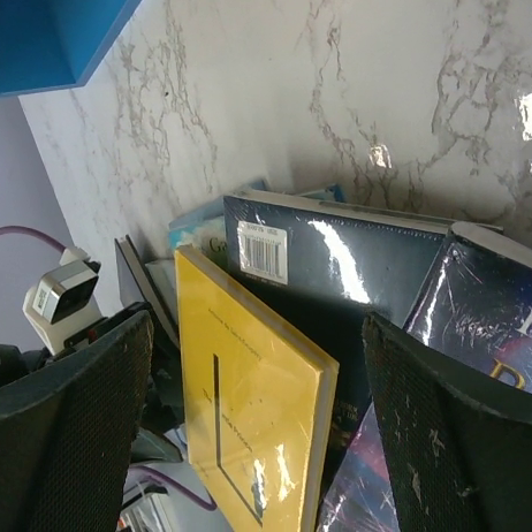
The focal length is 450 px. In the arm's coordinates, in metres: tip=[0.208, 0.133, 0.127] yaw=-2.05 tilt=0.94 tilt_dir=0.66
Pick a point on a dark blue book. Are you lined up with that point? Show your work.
Dark blue book: pixel (510, 312)
Spot straight below the gripper: (407, 242)
Gap right in the image ≈ 0.051 m
Gap up in the image ≈ -0.004 m
Image right, in the arm's axes = (cos(yaw), sin(yaw)) = (cos(-2.05), sin(-2.05)) = (-0.461, -0.887)
Image up, in the arm's axes = (-sin(yaw), cos(yaw)) = (0.887, -0.461)
Move = gap right · image right + gap up · image up = 0.051 · (-0.461, -0.887) + (-0.004) · (0.887, -0.461) = (-0.027, -0.043) m
New position = tip + move = (0.208, 0.133) + (-0.027, -0.043) = (0.181, 0.090) m
Distance to move = √((-0.027)² + (-0.043)²) = 0.051 m
Lined up (within 0.02 m)? 0.051 ≥ 0.02, so no
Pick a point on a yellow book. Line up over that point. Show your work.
Yellow book: pixel (259, 382)
Spot straight below the gripper: (407, 242)
Gap right in the image ≈ -0.049 m
Gap up in the image ≈ -0.093 m
Image right, in the arm's axes = (cos(yaw), sin(yaw)) = (cos(-2.05), sin(-2.05)) = (-0.461, -0.887)
Image up, in the arm's axes = (-sin(yaw), cos(yaw)) = (0.887, -0.461)
Move = gap right · image right + gap up · image up = -0.049 · (-0.461, -0.887) + (-0.093) · (0.887, -0.461) = (-0.060, 0.086) m
New position = tip + move = (0.208, 0.133) + (-0.060, 0.086) = (0.148, 0.219) m
Distance to move = √((-0.060)² + 0.086²) = 0.105 m
Lined up before moving (within 0.02 m)? 0.105 ≥ 0.02, so no
